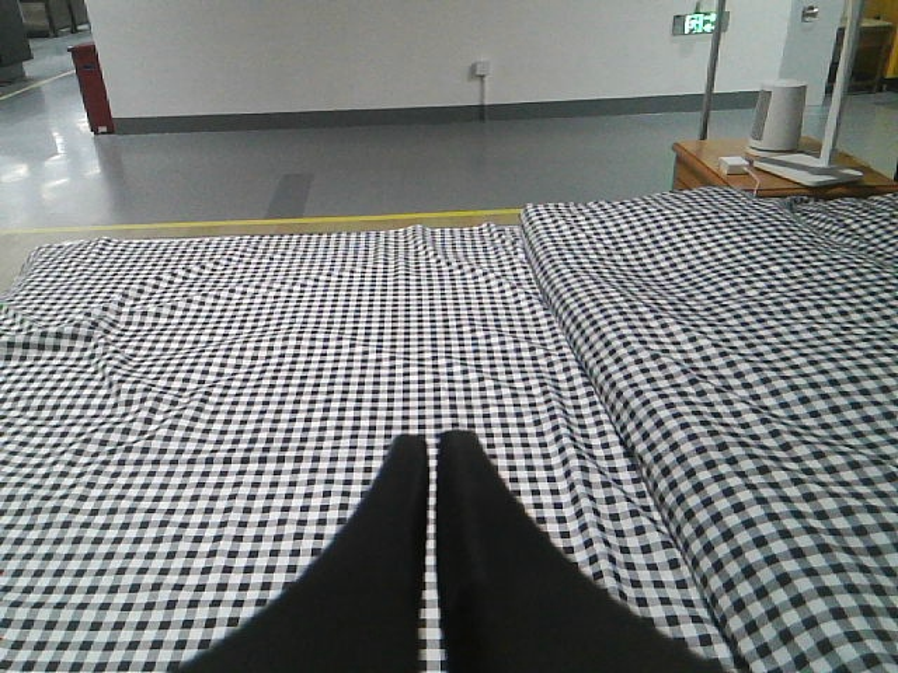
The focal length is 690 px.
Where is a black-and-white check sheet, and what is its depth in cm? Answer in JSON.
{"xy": [668, 365], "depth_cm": 83.4}
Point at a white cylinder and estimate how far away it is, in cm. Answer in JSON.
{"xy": [778, 112], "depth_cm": 179.1}
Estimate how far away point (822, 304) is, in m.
0.929
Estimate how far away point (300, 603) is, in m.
0.069
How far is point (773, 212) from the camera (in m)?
1.234
